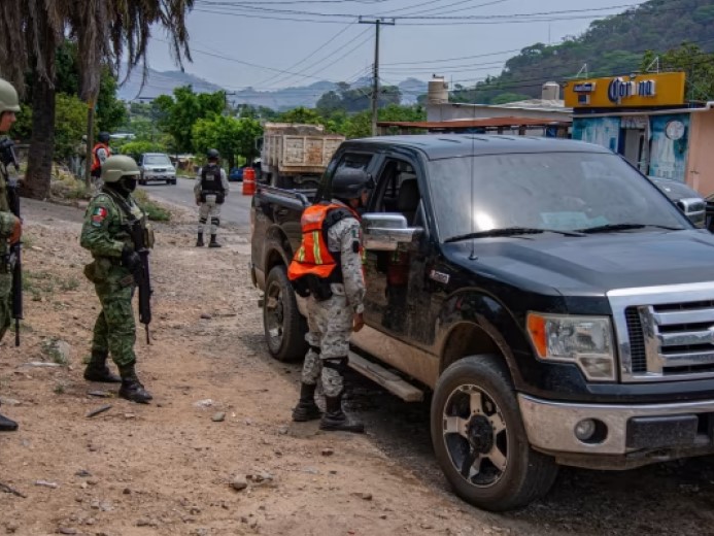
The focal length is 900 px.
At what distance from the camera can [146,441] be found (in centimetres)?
522

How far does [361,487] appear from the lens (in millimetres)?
4709

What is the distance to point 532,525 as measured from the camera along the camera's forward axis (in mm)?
4490

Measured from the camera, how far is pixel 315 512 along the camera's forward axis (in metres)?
4.29

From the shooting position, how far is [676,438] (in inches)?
158

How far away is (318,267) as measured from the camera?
550cm

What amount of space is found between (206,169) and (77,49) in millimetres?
5922

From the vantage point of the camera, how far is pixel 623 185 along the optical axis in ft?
18.6

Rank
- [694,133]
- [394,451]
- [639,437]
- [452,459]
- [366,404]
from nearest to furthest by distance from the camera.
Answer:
[639,437] → [452,459] → [394,451] → [366,404] → [694,133]

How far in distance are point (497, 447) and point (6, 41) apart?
17.5m

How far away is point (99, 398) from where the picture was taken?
6140 mm

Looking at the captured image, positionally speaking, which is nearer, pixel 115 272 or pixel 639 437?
pixel 639 437

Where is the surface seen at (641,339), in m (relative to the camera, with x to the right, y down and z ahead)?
(1.28, 0.32, 4.02)

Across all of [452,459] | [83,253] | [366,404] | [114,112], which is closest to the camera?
[452,459]

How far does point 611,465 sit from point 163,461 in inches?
92.7

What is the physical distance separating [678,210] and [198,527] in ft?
11.5

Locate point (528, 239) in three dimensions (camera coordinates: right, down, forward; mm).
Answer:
(959, -159, 5015)

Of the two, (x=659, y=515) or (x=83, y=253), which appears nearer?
(x=659, y=515)

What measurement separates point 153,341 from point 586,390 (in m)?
5.09

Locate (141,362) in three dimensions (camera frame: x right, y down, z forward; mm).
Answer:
(-1749, 767, 7375)

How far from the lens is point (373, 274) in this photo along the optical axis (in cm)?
583

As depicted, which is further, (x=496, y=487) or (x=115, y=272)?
(x=115, y=272)

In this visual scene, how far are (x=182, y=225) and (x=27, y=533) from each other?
17.1 meters
